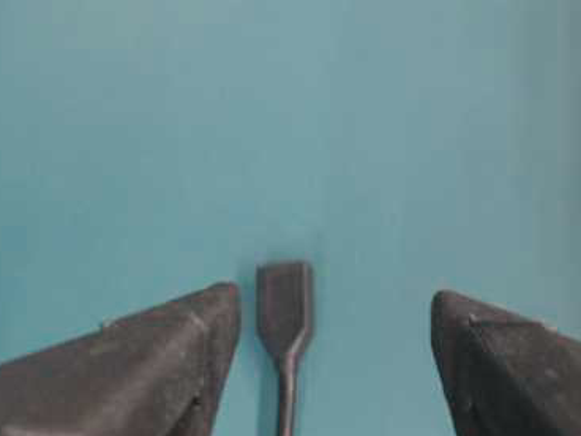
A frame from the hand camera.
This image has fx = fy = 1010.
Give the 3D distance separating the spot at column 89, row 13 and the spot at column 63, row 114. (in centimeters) about 4.0 cm
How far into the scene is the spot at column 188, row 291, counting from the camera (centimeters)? about 33.7 cm
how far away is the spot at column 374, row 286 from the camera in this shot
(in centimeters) about 33.7 cm
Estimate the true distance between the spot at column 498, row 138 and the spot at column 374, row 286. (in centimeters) about 7.0 cm
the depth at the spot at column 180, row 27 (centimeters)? about 36.8 cm
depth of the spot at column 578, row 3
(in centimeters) about 36.5 cm
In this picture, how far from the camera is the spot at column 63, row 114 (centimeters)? about 35.9 cm
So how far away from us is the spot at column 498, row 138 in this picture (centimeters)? about 35.4 cm
